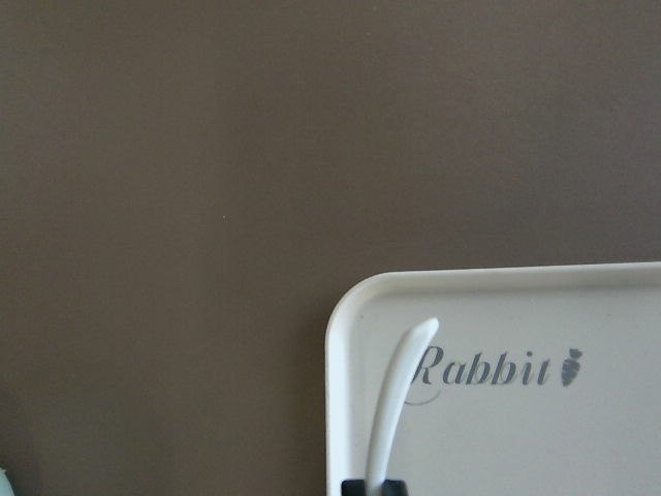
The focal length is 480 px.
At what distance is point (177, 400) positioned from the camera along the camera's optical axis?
0.26m

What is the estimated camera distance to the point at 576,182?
0.759 feet

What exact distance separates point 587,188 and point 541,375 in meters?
0.09

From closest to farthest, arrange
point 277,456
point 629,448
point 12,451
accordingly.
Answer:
point 629,448, point 277,456, point 12,451

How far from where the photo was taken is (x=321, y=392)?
9.54 inches

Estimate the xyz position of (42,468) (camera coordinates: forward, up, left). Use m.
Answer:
(0.270, -0.126, 0.164)

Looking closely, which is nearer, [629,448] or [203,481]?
[629,448]

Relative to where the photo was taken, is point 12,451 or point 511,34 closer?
point 511,34

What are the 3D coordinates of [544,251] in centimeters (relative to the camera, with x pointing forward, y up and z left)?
(22.9, -0.2, -10.2)

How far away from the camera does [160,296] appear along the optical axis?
0.27 metres

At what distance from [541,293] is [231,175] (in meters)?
0.17

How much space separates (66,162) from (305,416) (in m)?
0.22

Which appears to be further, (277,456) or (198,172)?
(198,172)

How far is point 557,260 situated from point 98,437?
260mm

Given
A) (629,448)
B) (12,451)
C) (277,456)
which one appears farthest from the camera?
(12,451)

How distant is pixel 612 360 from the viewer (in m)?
0.21

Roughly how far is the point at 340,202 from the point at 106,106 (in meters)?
0.17

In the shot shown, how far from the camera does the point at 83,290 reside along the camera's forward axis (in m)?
0.28

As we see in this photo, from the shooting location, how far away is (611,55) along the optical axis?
0.24m

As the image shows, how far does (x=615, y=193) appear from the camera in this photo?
227 mm

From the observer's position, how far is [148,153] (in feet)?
0.95

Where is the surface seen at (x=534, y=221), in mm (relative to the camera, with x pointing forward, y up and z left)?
(233, 12, -99)

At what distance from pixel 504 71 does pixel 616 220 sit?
9.3 centimetres
